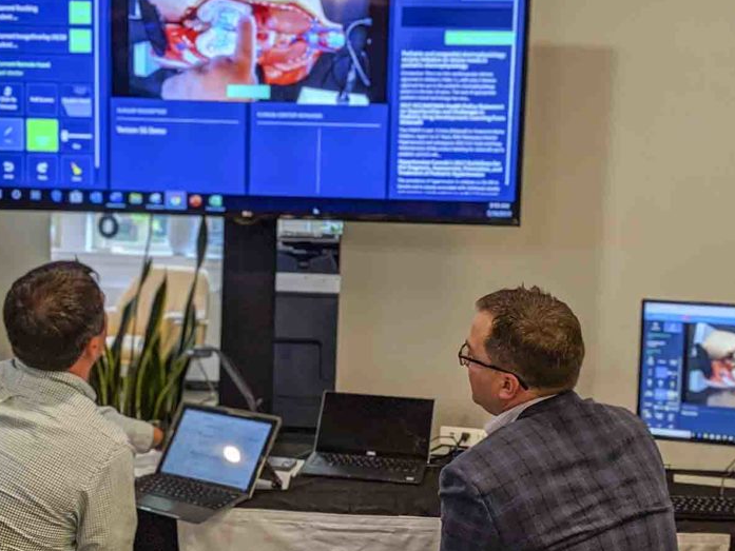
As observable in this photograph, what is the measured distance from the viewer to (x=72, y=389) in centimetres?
193

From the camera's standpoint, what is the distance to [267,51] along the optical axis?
259cm

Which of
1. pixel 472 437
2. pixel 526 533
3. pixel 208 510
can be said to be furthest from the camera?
pixel 472 437

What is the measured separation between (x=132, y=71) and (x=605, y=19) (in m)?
1.33

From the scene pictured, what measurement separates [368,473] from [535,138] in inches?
42.3

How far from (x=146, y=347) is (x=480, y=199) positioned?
1051 mm

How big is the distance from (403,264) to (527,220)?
0.39 m

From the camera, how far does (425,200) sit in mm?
2619

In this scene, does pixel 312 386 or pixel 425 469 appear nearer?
pixel 425 469

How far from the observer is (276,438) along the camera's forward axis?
2860 mm

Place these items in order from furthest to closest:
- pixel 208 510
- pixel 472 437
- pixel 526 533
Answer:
1. pixel 472 437
2. pixel 208 510
3. pixel 526 533

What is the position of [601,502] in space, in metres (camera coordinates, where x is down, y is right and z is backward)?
(0.38, 0.39, -1.66)

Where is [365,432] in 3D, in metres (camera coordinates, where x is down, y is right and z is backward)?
(0.43, -0.01, -2.69)

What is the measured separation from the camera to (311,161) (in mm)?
2617

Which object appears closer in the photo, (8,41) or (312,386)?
(8,41)

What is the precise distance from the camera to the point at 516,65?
255 cm

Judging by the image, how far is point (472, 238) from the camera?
2910 mm

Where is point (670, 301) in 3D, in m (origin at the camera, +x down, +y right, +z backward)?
(0.07, 0.76, -2.52)

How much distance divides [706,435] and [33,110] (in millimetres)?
1963

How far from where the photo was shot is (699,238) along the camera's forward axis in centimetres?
285

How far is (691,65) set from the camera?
2.81 metres

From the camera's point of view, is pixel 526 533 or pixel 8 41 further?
pixel 8 41

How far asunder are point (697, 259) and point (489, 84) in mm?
825
